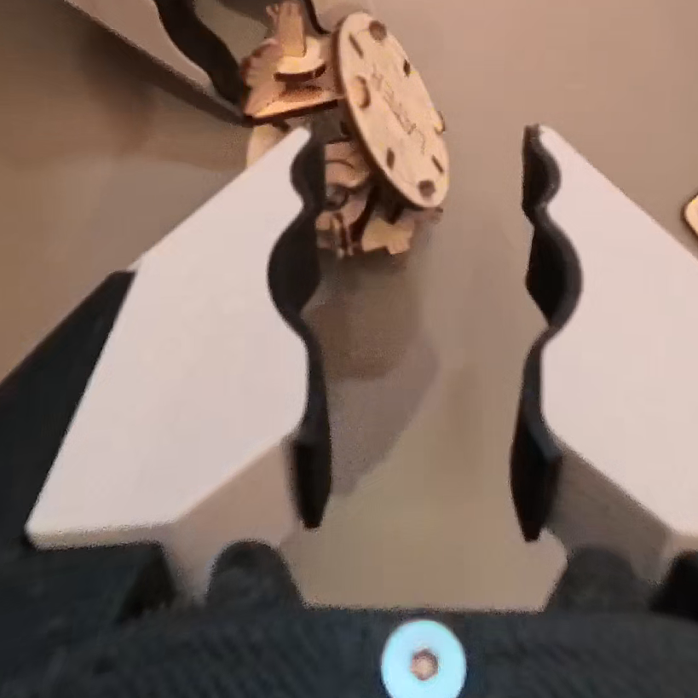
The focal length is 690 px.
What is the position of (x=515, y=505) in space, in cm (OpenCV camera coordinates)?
(5.6, 4.8, 23.5)

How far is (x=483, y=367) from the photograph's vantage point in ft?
0.744

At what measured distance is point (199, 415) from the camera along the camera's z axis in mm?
79

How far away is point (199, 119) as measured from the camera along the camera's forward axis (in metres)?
0.210

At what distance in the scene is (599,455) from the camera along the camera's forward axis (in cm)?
7.1

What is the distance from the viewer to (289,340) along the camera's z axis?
8.5cm

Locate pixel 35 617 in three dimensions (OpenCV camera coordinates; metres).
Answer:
(-0.025, 0.020, 0.066)

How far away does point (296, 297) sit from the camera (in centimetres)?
10.6

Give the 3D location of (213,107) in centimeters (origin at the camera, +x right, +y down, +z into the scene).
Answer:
(-4.2, -7.6, 20.9)

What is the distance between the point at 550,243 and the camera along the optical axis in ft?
0.323

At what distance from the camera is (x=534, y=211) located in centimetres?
12.4

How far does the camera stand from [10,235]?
217 millimetres
